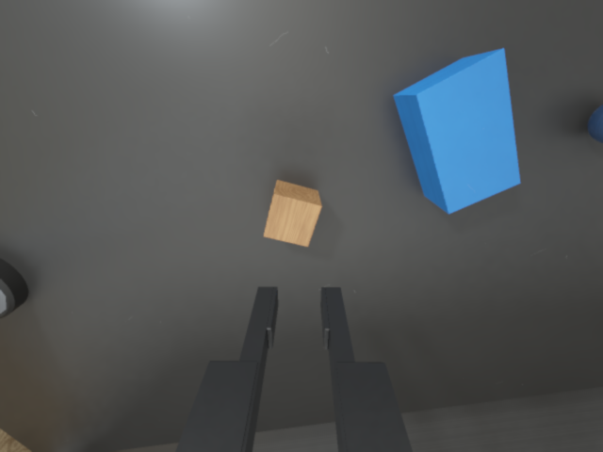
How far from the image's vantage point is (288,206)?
21.7cm

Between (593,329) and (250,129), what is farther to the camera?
(593,329)

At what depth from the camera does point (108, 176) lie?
243mm

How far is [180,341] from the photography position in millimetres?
348

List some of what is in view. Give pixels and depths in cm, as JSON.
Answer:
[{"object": "block", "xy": [293, 214], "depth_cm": 22.0}]

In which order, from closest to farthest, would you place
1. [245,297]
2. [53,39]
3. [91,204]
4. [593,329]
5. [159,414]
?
[53,39] < [91,204] < [245,297] < [593,329] < [159,414]

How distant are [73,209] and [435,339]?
470mm

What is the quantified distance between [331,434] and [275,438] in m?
0.107

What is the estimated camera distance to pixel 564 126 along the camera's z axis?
0.234 m

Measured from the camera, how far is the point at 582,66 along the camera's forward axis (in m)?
0.213

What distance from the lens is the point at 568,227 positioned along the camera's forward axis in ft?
0.929

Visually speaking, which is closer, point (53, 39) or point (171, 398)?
point (53, 39)

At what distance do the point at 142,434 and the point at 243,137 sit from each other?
55.3cm

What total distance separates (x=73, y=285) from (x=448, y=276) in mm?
449

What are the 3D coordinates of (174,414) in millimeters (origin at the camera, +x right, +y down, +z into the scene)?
(-213, 318, 426)

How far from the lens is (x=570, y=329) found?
35.8cm

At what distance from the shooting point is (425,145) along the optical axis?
20.1 cm

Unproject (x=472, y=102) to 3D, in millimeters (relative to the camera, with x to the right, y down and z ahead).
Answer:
(121, -88, 180)
